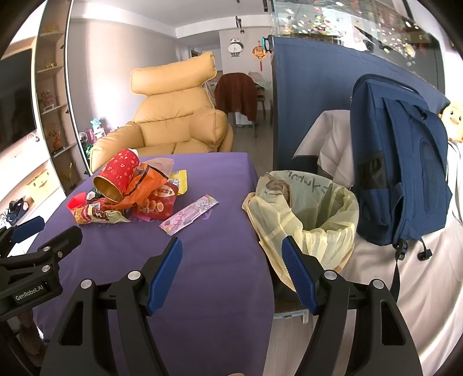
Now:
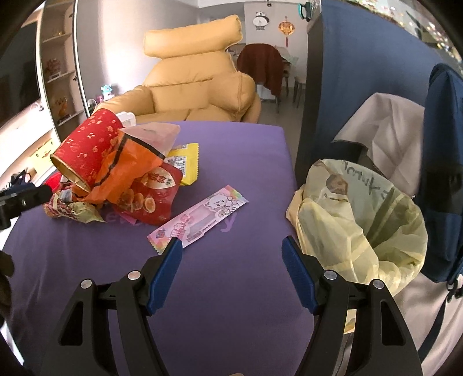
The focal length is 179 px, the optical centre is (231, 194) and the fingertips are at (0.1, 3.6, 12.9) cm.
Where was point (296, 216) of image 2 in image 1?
[247, 206]
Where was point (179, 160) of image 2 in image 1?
[175, 181]
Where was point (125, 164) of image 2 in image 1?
[148, 182]
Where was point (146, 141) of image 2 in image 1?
[158, 169]
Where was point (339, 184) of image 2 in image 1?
[275, 184]
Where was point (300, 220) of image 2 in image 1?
[250, 208]
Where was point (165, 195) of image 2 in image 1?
[169, 200]
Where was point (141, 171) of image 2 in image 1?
[155, 186]
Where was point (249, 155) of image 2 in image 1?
[220, 175]
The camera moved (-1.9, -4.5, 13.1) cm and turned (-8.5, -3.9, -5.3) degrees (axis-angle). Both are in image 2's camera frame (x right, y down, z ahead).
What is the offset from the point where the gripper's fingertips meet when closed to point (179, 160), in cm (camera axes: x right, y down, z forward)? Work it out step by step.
In image 1: (175, 181)
Lens distortion: too large to triangulate
Depth ≈ 20.3 cm
Right of the camera ≈ -6.1 cm
Down from the camera ≈ -4.0 cm
From the fingertips = (right, down, depth) - fingertips = (-6.1, -4.0, 20.3) - (0.1, 3.6, 12.9) = (-6.2, -7.6, 7.4) cm
Would the fingertips close on that exact spot? no
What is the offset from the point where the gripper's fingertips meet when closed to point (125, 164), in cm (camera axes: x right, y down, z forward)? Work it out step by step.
In image 1: (148, 182)
Lens distortion: too large to triangulate
Depth ≈ 13.7 cm
Right of the camera ≈ -9.4 cm
Down from the camera ≈ -2.7 cm
From the fingertips = (right, down, depth) - fingertips = (-9.4, -2.7, 13.7) - (0.1, 3.6, 12.9) = (-9.5, -6.3, 0.8) cm
Would the fingertips close on that exact spot? no
